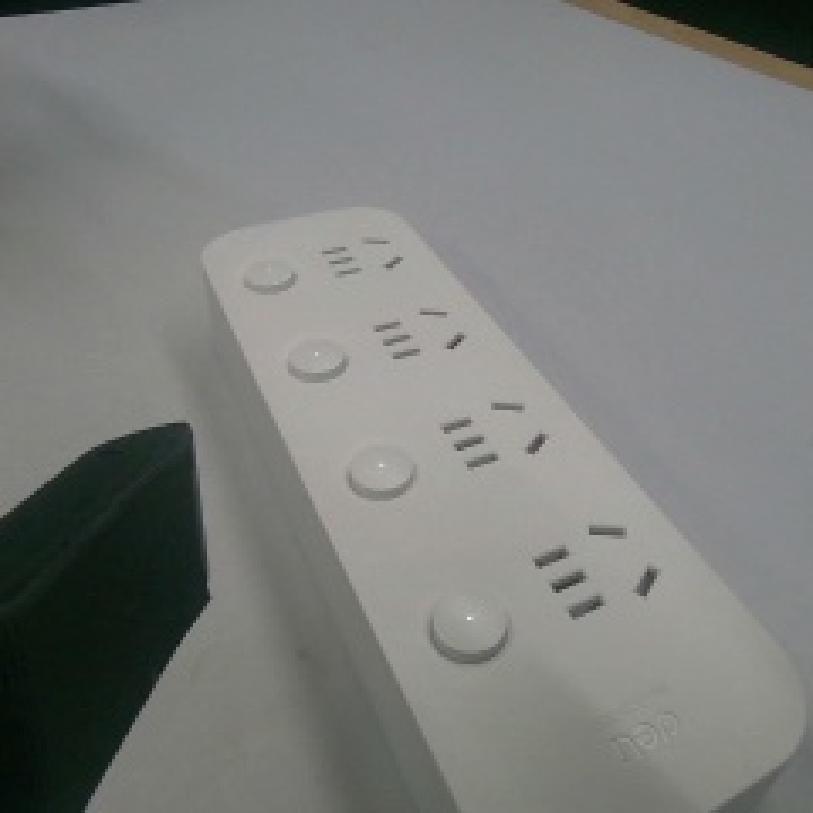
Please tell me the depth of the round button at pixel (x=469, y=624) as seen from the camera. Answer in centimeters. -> 13.6 cm
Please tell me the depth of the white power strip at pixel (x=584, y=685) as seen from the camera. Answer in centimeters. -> 13.1 cm
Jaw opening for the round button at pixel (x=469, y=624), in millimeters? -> 14 mm
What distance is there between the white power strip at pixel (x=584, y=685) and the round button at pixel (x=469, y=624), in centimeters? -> 2.3 cm
